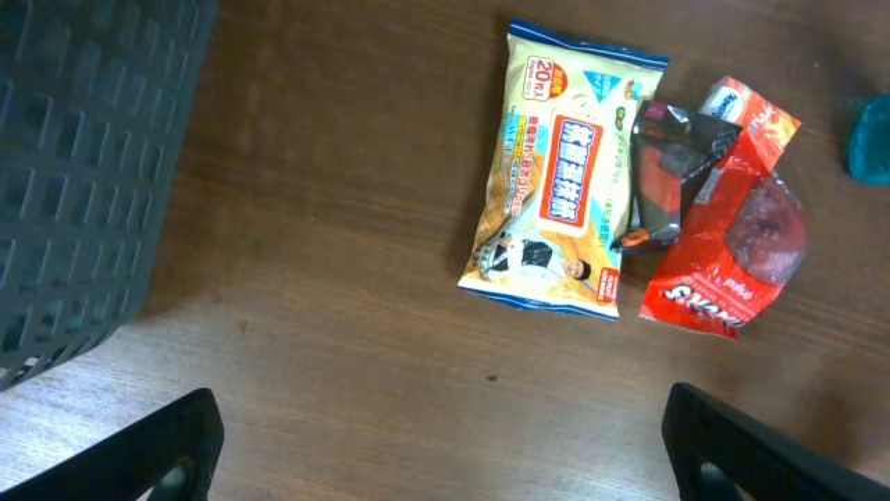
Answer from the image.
As seen from the camera, a string stretched from the gripper to the yellow pack would run in which direction, left or right?
right

Would pushing the yellow pack away from the dark small packet at pixel (682, 139) send it rightward in this image?
no

